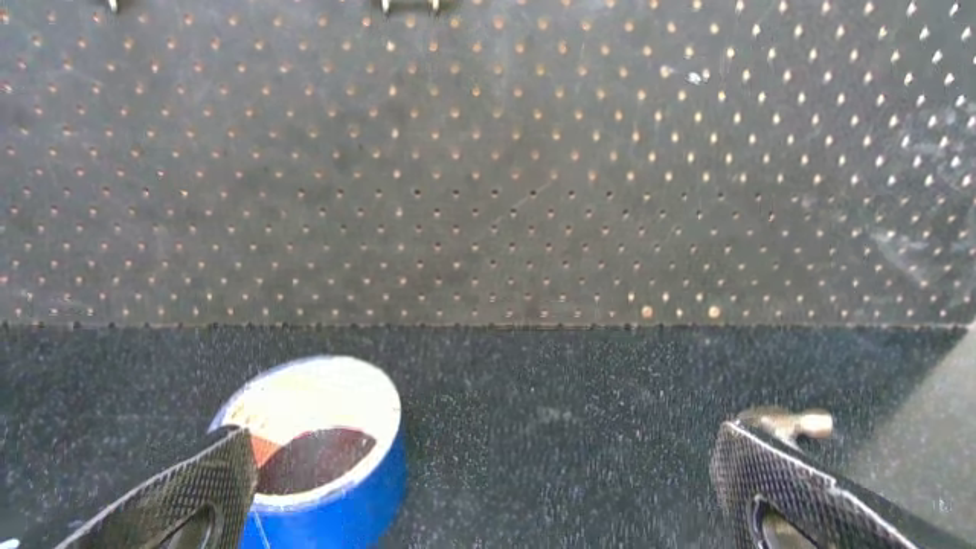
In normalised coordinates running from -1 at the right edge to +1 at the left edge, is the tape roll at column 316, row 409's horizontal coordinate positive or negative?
positive
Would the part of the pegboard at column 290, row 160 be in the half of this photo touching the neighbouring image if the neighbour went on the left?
yes
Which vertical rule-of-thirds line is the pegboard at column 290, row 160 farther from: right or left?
right
